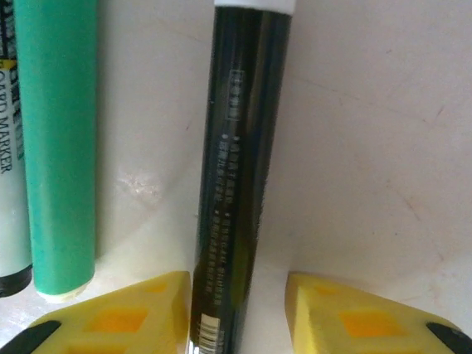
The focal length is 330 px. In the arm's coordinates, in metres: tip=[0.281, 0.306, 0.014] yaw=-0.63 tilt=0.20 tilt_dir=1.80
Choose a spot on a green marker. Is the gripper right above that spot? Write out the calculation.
Green marker: at (54, 1)
Where the gripper would land: (241, 287)
Gap right in the picture ≈ -0.035 m
Gap up in the picture ≈ 0.073 m
Picture right, in the arm's axes = (cos(yaw), sin(yaw)) = (cos(-0.63), sin(-0.63)) = (0.808, -0.589)
Picture up, in the arm's axes = (-sin(yaw), cos(yaw)) = (0.589, 0.808)
Move = gap right * picture right + gap up * picture up = -0.035 * (0.808, -0.589) + 0.073 * (0.589, 0.808) = (0.015, 0.080) m
Target = tip + move = (0.281, 0.306) + (0.015, 0.080) = (0.296, 0.386) m
Distance to move = sqrt(0.015^2 + 0.080^2) = 0.081 m
Lined up (within 0.02 m)? 0.081 >= 0.02, so no
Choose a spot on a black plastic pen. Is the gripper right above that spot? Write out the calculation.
Black plastic pen: at (255, 1)
Where the gripper would land: (241, 287)
Gap right in the picture ≈ 0.003 m
Gap up in the picture ≈ 0.072 m
Picture right, in the arm's axes = (cos(yaw), sin(yaw)) = (cos(-0.63), sin(-0.63)) = (0.808, -0.589)
Picture up, in the arm's axes = (-sin(yaw), cos(yaw)) = (0.589, 0.808)
Move = gap right * picture right + gap up * picture up = 0.003 * (0.808, -0.589) + 0.072 * (0.589, 0.808) = (0.045, 0.056) m
Target = tip + move = (0.281, 0.306) + (0.045, 0.056) = (0.326, 0.362) m
Distance to move = sqrt(0.045^2 + 0.056^2) = 0.072 m
Lined up (within 0.02 m)? 0.072 >= 0.02, so no
